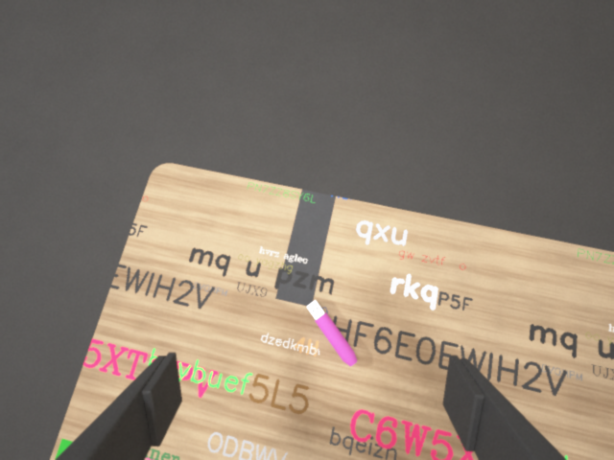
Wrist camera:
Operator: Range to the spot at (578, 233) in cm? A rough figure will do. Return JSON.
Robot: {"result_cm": 25}
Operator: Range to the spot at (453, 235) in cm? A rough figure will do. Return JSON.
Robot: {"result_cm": 25}
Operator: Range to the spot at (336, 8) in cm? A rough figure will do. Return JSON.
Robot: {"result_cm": 31}
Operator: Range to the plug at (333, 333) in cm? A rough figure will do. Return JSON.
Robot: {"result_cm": 23}
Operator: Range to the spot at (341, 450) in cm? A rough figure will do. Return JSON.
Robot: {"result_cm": 22}
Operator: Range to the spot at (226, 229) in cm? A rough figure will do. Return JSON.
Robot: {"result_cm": 26}
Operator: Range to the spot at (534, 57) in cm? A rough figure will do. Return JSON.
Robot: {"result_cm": 28}
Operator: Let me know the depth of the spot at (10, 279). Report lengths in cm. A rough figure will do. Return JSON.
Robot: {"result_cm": 26}
